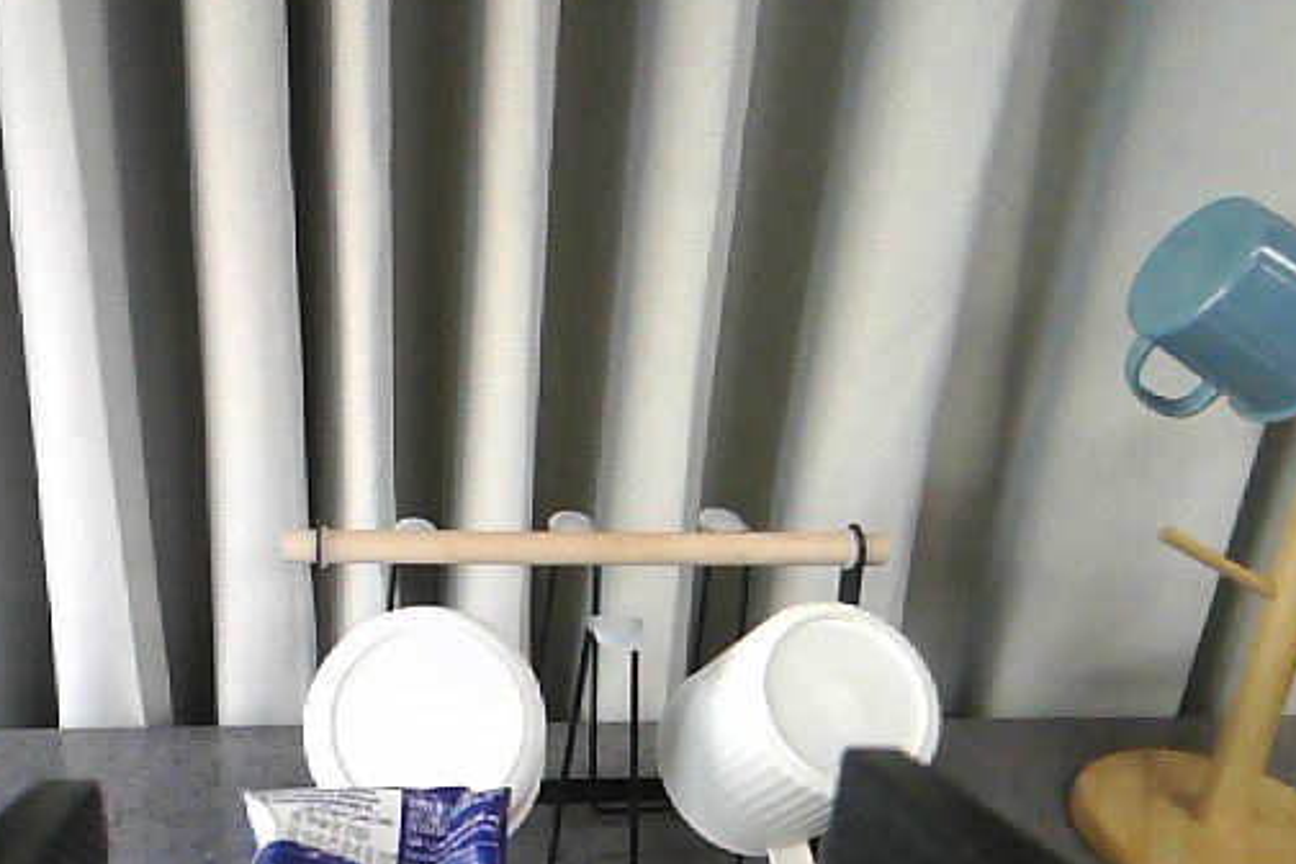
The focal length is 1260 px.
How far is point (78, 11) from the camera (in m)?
0.535
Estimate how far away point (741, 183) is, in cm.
60.8
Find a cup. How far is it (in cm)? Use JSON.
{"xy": [821, 682], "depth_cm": 45.6}
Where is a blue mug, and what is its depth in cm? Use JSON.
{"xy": [1227, 291], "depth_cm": 49.5}
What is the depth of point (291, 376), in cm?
60.4
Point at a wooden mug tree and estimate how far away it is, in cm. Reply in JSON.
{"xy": [1199, 826], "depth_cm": 61.6}
